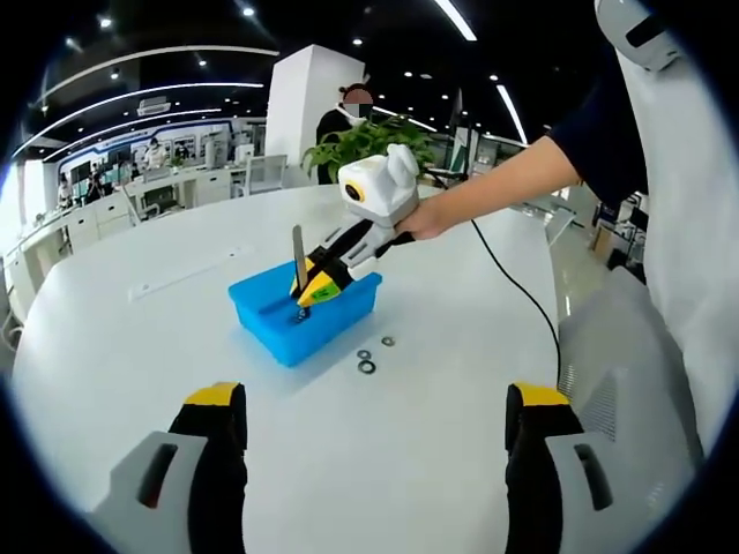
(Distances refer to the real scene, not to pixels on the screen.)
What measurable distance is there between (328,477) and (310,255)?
0.23 meters

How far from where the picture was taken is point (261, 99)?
4.00 m

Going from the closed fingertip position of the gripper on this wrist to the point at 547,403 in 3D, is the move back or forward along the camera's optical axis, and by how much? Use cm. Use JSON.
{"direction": "back", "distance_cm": 4.5}

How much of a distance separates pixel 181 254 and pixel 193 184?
229.8 cm

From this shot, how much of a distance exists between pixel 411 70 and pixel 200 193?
3776mm

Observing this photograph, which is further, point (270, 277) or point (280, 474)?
point (270, 277)

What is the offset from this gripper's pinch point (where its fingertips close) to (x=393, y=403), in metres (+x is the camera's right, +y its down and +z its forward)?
(0.015, 0.063, 0.097)

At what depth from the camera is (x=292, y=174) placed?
2.94m

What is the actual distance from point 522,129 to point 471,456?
581.0 centimetres

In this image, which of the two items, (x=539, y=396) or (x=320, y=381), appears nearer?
(x=539, y=396)

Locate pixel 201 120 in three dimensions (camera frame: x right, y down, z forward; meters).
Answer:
(-4.027, -3.665, 3.695)

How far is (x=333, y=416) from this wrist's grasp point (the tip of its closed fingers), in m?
0.11

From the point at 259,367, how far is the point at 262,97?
6.01 metres

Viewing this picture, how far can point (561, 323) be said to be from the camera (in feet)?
1.12

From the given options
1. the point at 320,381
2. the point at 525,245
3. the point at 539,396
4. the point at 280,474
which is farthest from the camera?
the point at 525,245

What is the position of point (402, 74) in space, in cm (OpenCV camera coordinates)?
(49.9, -361.2, 319.1)

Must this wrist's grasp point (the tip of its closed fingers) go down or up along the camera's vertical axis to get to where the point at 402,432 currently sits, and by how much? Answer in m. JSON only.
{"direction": "down", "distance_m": 0.079}

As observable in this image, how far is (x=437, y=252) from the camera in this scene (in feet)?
1.86

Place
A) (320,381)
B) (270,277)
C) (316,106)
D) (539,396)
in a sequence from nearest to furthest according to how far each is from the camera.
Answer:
(539,396) < (320,381) < (270,277) < (316,106)

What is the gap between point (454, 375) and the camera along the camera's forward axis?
0.25m

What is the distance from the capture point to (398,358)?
0.27 m

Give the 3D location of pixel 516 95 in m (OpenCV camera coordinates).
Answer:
(2.472, -3.170, 2.779)

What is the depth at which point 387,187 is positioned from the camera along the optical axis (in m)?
0.23

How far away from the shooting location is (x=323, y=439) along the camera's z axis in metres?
0.17

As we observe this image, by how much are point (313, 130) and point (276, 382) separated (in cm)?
334.3

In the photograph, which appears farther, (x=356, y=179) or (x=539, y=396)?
(x=356, y=179)

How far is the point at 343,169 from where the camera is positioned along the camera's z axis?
0.24m
